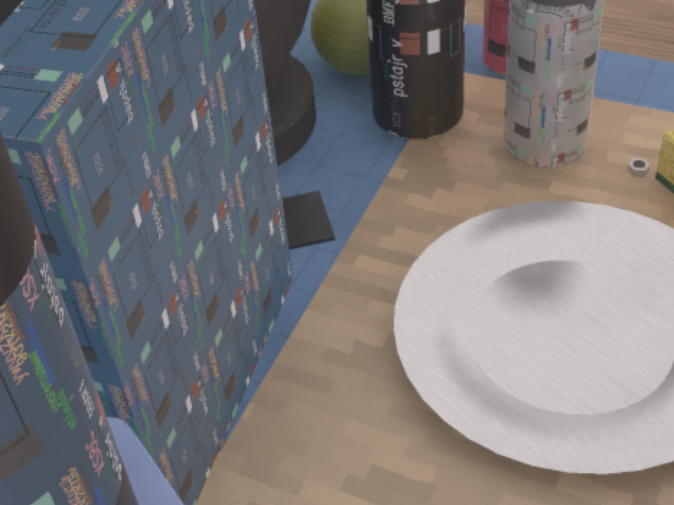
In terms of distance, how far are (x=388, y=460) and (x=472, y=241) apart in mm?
172

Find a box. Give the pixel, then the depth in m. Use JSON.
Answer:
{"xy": [152, 162], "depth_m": 0.465}

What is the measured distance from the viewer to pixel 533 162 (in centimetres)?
76.0

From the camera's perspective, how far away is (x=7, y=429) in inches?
11.19

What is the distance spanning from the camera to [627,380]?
0.626m

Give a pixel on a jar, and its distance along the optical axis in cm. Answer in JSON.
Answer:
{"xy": [553, 54], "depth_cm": 69.2}

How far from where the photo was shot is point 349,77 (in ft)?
2.847

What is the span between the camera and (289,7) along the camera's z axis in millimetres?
741

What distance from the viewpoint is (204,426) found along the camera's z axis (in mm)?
584

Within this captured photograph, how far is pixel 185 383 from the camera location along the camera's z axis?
546 mm

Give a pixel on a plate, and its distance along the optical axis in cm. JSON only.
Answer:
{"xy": [578, 336], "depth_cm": 65.1}

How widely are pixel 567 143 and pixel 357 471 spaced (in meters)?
0.291

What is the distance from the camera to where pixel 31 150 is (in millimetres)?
376

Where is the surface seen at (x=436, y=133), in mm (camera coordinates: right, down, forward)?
(75, -89, 792)

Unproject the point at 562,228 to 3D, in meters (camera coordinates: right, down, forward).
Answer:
(0.150, -0.016, 0.708)
